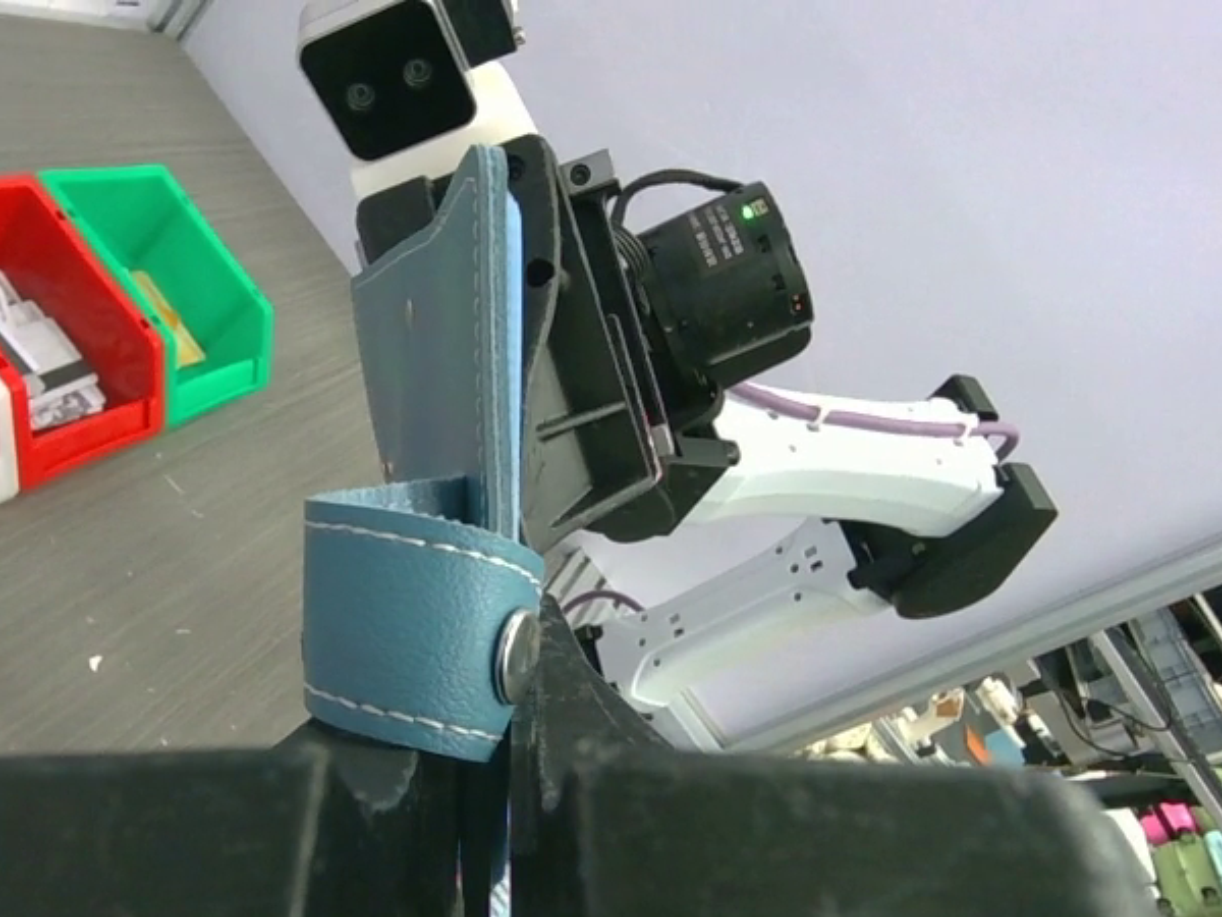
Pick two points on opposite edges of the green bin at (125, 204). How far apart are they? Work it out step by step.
Real size ≈ 18.4 cm
Edges: (116, 167), (235, 397)
Size in pixels = √((235 − 116)² + (397 − 167)²) = 259 px
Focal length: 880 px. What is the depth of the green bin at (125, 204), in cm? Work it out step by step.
Distance from the camera = focal length × real size ÷ size in pixels = 880 × 18.4 ÷ 259 = 62.5 cm
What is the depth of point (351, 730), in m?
0.085
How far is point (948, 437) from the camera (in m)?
0.459
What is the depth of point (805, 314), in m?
0.313
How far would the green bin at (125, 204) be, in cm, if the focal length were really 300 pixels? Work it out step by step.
Distance from the camera = focal length × real size ÷ size in pixels = 300 × 18.4 ÷ 259 = 21.3 cm
